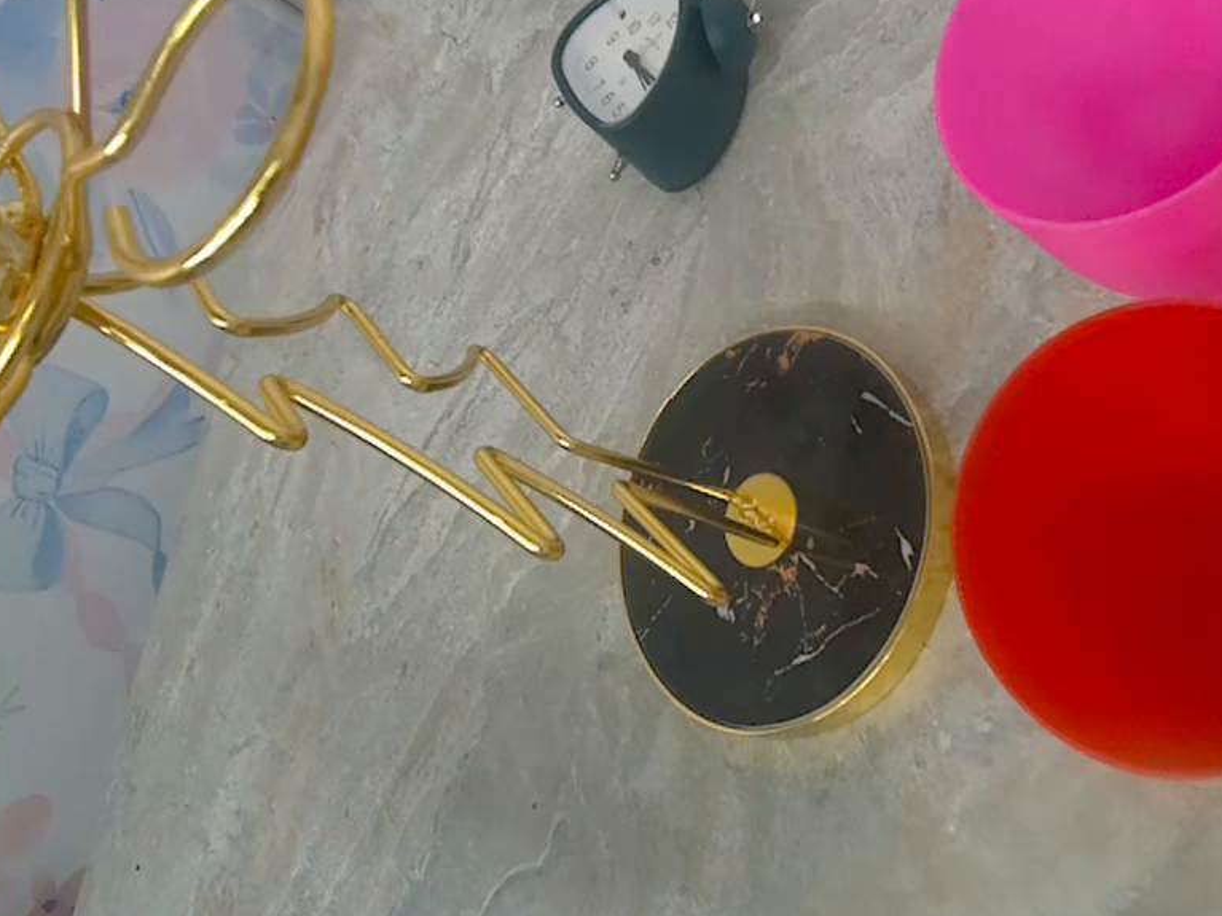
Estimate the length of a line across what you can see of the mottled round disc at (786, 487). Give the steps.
True span ≈ 14.9 cm
Edges: (779, 729), (792, 328)
Span in pixels = √((792 − 779)² + (729 − 328)²) = 401 px
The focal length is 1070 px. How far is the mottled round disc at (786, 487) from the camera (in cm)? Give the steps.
Depth = focal length × true span ÷ span in pixels = 1070 × 14.9 ÷ 401 = 39.8 cm
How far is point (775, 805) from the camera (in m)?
0.416
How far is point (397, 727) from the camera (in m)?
0.556
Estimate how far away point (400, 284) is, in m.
0.661
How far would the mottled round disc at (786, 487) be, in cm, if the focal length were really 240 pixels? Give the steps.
Depth = focal length × true span ÷ span in pixels = 240 × 14.9 ÷ 401 = 8.9 cm
